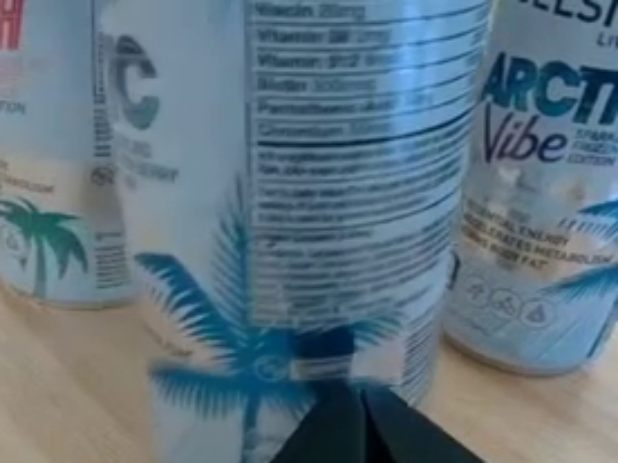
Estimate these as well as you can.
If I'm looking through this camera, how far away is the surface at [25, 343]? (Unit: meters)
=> Roughly 0.19 meters.
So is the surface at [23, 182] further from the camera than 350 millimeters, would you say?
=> No.
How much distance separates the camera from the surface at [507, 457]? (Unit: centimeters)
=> Roughly 17 centimeters.
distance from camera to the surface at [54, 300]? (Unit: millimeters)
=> Roughly 197 millimeters.
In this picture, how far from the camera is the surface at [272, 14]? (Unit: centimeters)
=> Roughly 10 centimeters.
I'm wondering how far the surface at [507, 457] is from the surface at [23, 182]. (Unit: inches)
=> Roughly 5 inches.
